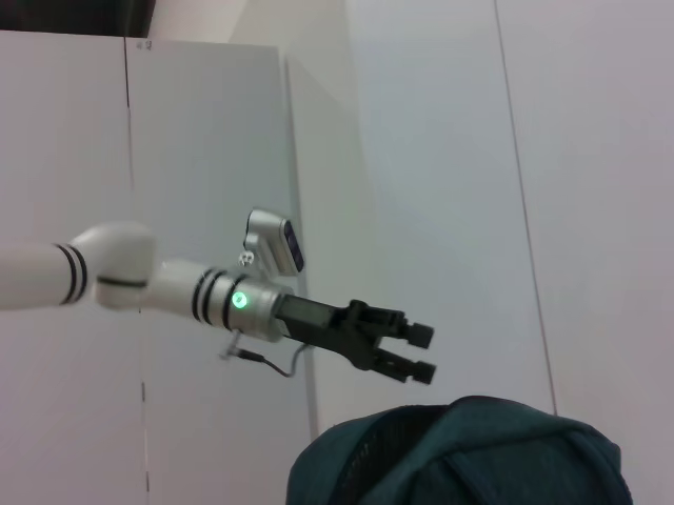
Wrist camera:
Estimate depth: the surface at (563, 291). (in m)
0.69

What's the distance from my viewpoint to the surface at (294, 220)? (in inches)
62

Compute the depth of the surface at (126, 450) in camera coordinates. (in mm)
1414

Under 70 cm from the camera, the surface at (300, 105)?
Nope.

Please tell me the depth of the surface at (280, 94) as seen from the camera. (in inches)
65

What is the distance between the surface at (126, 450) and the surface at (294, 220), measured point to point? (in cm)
65

